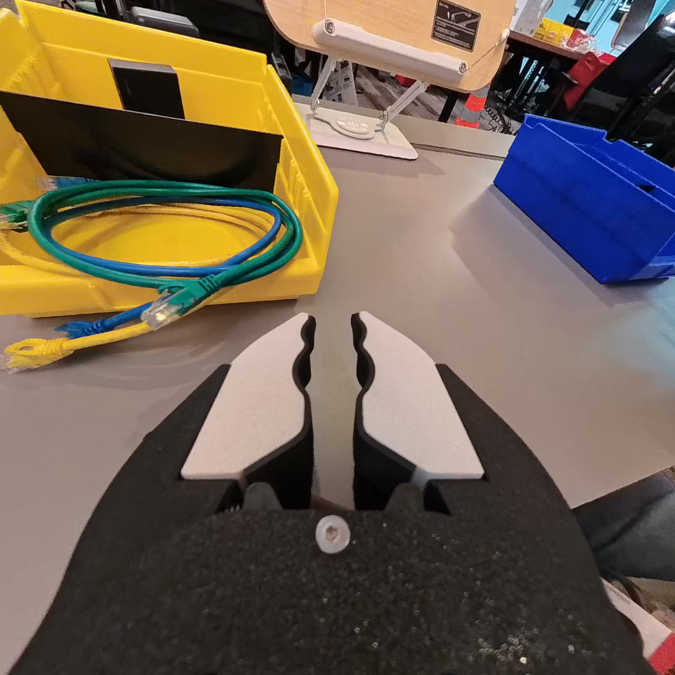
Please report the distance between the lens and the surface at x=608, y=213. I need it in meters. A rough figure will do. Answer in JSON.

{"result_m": 0.37}

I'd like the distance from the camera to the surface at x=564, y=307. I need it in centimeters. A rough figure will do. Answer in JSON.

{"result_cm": 34}

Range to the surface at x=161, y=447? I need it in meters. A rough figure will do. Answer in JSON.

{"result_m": 0.07}

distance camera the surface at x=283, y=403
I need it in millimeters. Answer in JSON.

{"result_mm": 79}

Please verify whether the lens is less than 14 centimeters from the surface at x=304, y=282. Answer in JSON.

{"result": false}

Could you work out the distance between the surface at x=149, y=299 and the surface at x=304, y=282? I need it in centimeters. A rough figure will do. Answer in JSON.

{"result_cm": 10}

